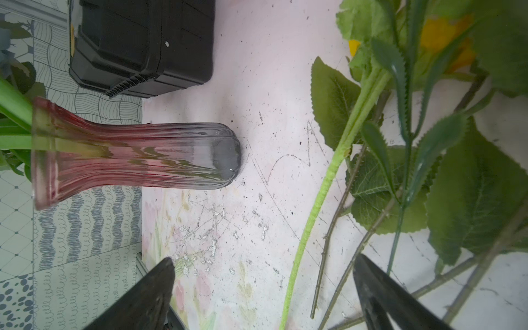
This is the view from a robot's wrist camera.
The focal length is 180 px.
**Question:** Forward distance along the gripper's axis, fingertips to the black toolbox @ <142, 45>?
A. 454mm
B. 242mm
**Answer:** B. 242mm

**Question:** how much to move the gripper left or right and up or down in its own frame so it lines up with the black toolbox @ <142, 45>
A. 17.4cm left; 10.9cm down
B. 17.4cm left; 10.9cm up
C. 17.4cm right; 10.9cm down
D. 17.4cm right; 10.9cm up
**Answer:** B. 17.4cm left; 10.9cm up

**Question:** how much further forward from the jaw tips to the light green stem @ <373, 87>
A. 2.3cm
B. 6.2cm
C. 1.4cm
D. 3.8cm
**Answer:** B. 6.2cm

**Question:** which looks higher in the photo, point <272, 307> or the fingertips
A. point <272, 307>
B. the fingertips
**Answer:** B. the fingertips

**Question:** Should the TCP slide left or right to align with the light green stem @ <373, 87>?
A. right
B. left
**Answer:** A. right

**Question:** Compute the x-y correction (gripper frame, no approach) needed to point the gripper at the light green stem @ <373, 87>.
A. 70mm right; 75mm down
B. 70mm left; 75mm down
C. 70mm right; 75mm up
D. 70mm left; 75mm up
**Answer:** C. 70mm right; 75mm up

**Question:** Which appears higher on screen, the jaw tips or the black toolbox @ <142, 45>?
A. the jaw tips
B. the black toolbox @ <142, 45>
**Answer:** B. the black toolbox @ <142, 45>

